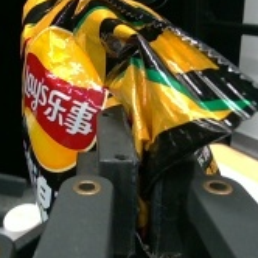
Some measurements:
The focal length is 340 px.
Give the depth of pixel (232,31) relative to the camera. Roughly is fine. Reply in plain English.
Roughly 1377 mm.
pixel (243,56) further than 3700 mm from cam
No.
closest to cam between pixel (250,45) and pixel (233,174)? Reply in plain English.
Pixel (233,174) is closer.
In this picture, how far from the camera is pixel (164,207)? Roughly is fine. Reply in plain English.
About 89 mm from the camera.
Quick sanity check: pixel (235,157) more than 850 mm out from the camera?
No.
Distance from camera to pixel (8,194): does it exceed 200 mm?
Yes.
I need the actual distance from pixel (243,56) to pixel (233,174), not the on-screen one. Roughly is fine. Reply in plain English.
They're about 1213 mm apart.
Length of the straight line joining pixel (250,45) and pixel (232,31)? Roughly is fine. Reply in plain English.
I get 268 mm.
